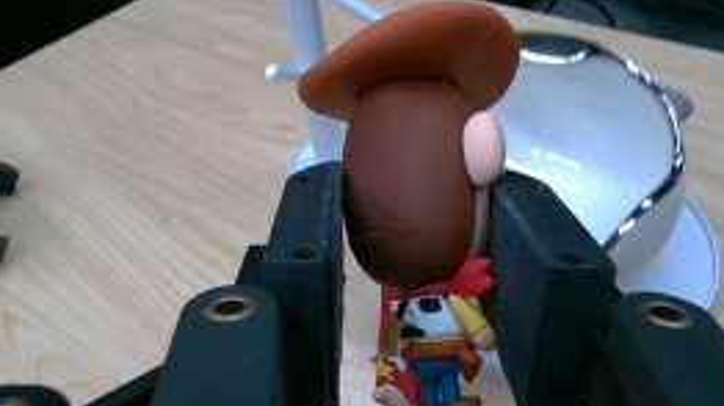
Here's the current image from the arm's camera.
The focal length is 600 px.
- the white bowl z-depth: 306 millimeters
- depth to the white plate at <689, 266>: 296 millimeters
